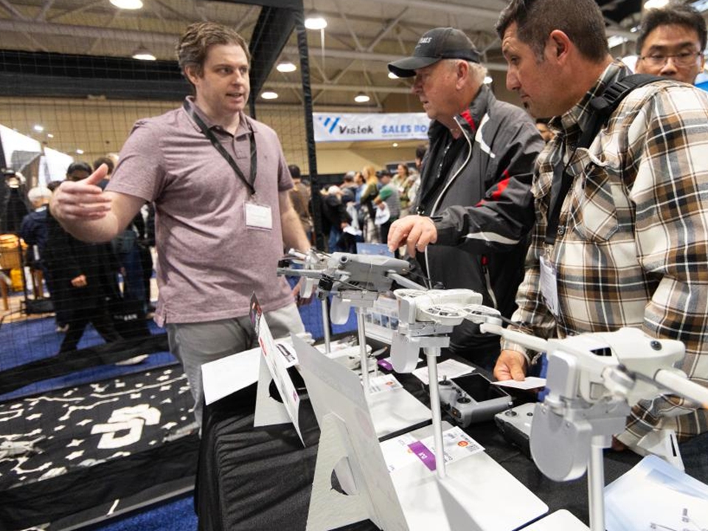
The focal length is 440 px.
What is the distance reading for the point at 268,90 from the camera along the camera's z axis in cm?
332

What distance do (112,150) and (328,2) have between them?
4.08m

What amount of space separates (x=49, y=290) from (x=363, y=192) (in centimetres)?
389

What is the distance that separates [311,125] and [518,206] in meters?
1.32

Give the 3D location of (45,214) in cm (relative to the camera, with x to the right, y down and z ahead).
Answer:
(-232, -38, 338)

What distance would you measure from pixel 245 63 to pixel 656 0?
731 centimetres

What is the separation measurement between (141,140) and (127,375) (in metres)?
2.41

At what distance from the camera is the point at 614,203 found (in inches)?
28.9

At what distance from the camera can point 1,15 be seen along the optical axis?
4864 millimetres

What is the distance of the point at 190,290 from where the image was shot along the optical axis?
1365mm

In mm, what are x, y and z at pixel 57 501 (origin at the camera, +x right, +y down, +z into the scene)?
(-1159, 926, 1756)

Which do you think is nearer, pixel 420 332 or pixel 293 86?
pixel 420 332

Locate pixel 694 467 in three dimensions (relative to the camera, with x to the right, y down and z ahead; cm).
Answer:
(56, 33, 72)

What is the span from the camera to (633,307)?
74cm

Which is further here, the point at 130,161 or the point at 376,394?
the point at 130,161

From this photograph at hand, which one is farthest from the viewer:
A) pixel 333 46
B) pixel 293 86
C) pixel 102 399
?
pixel 333 46

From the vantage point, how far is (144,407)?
8.67 feet

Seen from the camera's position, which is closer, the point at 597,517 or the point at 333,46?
the point at 597,517

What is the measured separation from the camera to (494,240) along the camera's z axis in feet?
3.86

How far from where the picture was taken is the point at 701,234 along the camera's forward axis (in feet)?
2.04

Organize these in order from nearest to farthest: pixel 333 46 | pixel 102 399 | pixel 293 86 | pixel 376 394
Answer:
pixel 376 394 → pixel 102 399 → pixel 293 86 → pixel 333 46

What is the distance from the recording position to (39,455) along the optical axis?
2141mm

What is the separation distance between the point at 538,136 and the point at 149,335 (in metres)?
3.20
